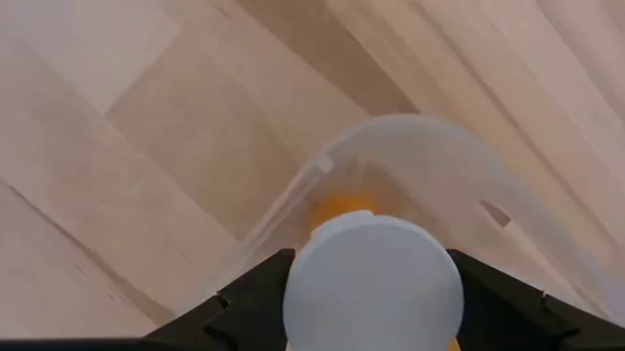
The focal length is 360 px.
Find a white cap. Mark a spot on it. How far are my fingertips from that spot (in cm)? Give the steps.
Where the fingertips would meet: pixel (374, 263), depth ≈ 10.9 cm
White cap: pixel (375, 305), depth ≈ 9.0 cm
Ahead = object depth − fingertip depth = 9.0 − 10.9 = -1.9 cm
Right of the fingertips ≈ -0.2 cm
Down from the fingertips ≈ 0.7 cm
Distance = √(ahead² + right² + down²) = √((-1.9)² + (-0.2)² + 0.7²) = 2.0 cm
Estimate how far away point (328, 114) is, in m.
0.148
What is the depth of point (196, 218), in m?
0.152
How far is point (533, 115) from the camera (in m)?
0.154
